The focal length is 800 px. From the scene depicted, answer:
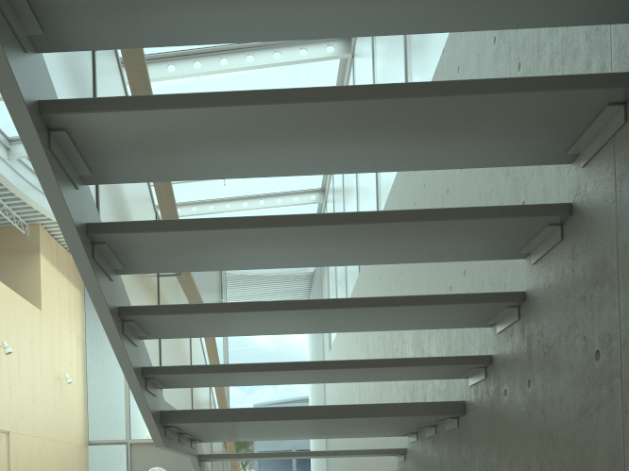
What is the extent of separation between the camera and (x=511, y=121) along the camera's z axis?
2.40m

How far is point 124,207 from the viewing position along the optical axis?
345 centimetres

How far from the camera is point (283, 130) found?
2366 mm

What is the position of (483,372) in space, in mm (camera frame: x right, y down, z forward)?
(754, 597, 3627)

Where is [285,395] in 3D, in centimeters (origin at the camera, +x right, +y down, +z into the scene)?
(-53, 303, 1561)

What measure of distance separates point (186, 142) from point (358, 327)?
1311 millimetres

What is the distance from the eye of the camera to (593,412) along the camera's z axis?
93.6 inches

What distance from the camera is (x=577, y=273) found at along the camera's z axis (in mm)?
2592

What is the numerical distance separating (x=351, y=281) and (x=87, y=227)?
776 centimetres

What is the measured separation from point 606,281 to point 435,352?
242 centimetres

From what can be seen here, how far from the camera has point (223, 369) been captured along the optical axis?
11.3 feet

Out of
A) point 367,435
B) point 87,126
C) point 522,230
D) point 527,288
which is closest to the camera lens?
point 87,126

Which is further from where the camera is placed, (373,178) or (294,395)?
(294,395)

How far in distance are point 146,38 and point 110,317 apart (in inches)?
42.3

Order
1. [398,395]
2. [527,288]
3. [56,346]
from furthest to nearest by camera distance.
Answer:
[56,346]
[398,395]
[527,288]

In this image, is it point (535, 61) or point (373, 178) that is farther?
point (373, 178)

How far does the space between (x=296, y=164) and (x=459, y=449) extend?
2.09 m

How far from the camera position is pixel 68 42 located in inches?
86.3

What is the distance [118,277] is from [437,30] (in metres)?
1.46

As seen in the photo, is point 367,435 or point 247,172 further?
point 367,435

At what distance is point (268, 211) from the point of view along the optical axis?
1588cm

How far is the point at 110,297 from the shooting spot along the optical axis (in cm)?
291

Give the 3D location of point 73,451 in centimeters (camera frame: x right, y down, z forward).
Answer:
(-437, 377, 1394)
